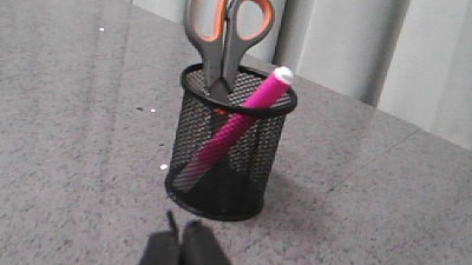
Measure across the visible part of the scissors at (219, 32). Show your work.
Actual size ~ 5.7 cm
Edge pixels: (185, 12), (247, 49)
Size in the image = sqrt((247 - 185)**2 + (49 - 12)**2) = 72 px
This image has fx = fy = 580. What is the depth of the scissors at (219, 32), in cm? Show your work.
Distance = focal length * actual size / size in the image = 580 * 5.7 / 72 = 45.9 cm
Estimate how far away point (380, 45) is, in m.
0.717
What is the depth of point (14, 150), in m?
0.466
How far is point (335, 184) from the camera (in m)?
0.520
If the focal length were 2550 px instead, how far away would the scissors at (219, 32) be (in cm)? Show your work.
Distance = focal length * actual size / size in the image = 2550 * 5.7 / 72 = 201.9 cm
